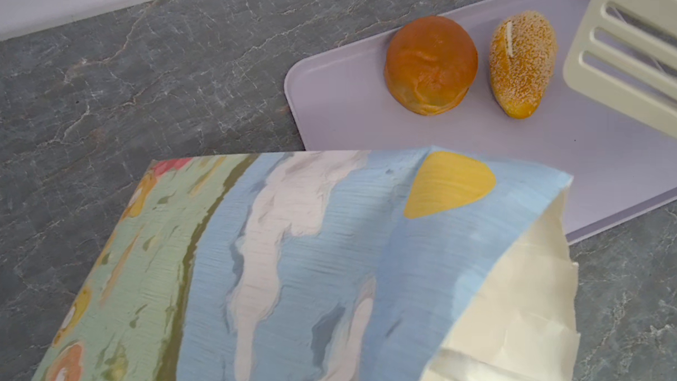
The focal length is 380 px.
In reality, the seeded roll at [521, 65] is 6 centimeters wide.
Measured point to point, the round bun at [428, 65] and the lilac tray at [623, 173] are 22 centimeters apart.
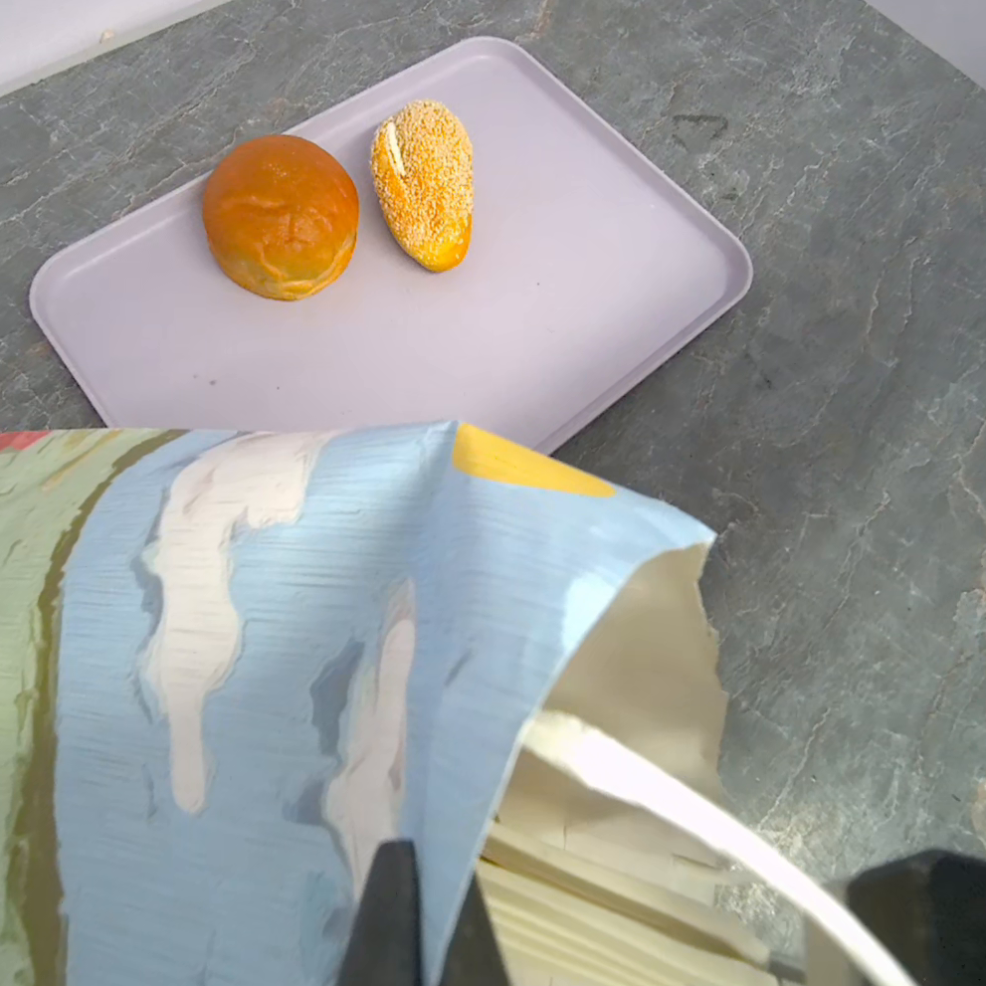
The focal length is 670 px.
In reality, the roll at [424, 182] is 6 centimeters wide.
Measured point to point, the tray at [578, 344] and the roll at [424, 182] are 13 centimeters apart.
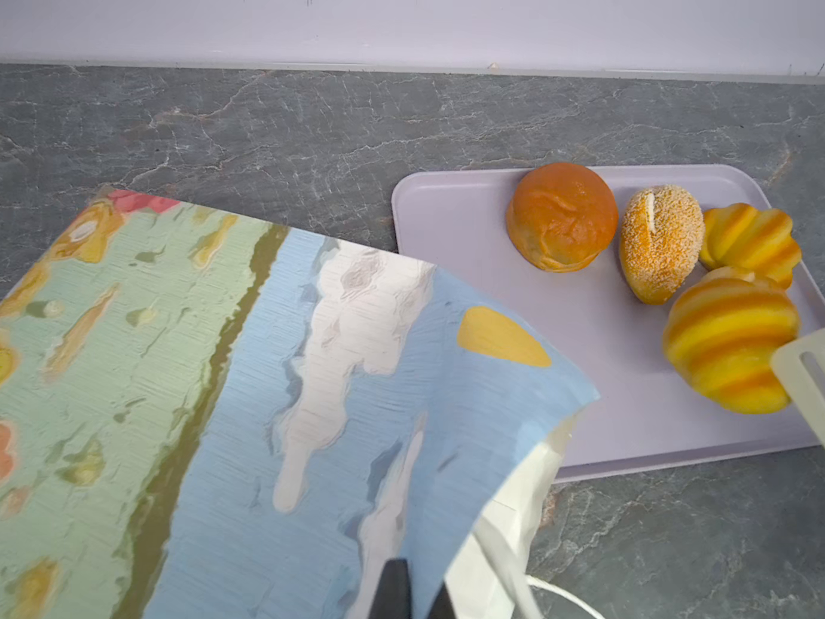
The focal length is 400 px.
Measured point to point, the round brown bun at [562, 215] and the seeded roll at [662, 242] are 8 centimeters apart.
